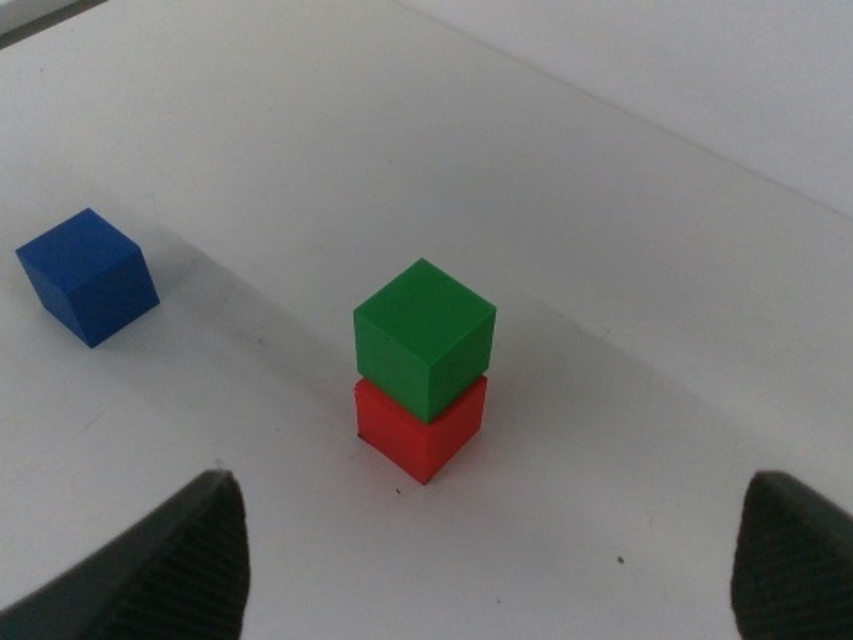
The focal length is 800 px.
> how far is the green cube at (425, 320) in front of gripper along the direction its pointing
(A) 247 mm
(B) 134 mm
(A)
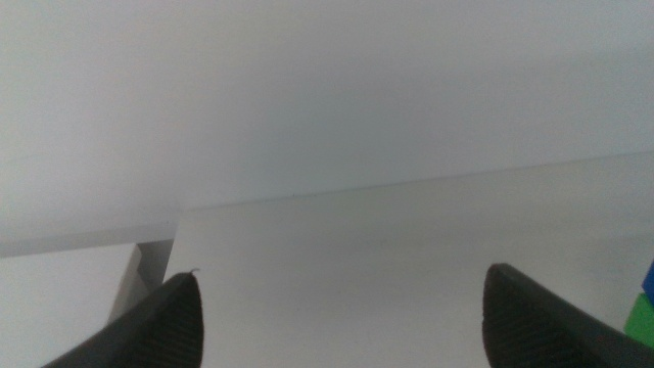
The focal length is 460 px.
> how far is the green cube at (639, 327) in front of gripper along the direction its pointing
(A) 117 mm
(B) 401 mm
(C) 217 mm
(C)
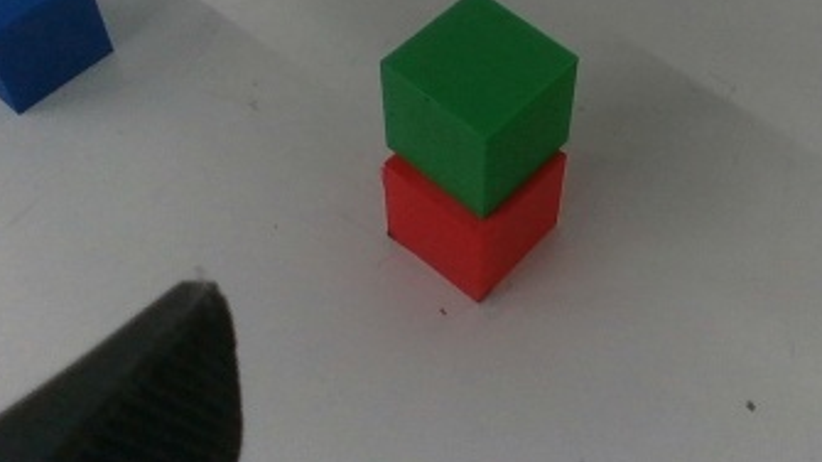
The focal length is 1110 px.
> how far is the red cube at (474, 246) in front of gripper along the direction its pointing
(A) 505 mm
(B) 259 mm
(B)
